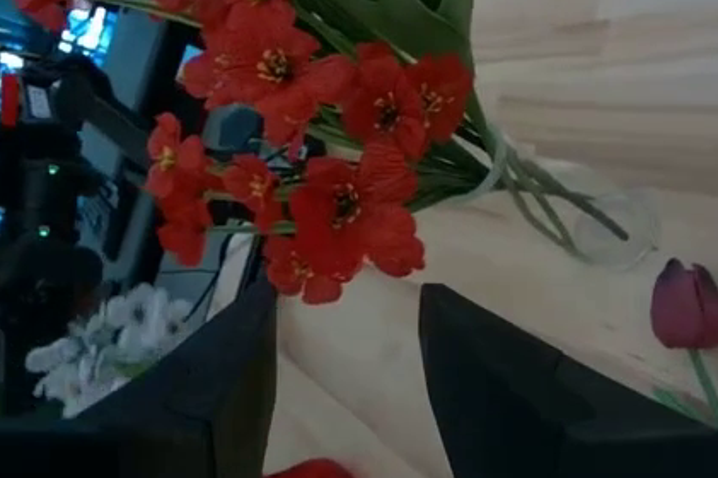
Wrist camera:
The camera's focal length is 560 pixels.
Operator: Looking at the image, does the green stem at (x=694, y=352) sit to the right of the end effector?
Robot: Yes
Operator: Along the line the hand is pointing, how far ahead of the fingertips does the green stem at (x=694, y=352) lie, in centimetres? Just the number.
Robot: 15.4
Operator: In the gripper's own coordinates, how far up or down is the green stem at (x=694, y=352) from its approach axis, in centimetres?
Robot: down by 12.0
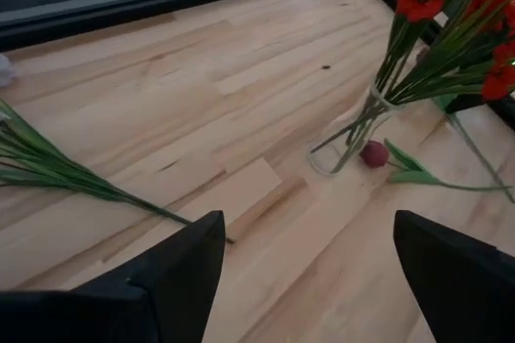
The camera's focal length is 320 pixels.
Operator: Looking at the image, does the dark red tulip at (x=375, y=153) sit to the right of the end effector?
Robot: Yes
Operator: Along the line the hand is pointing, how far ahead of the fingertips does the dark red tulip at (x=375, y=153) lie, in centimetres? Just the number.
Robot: 33.6
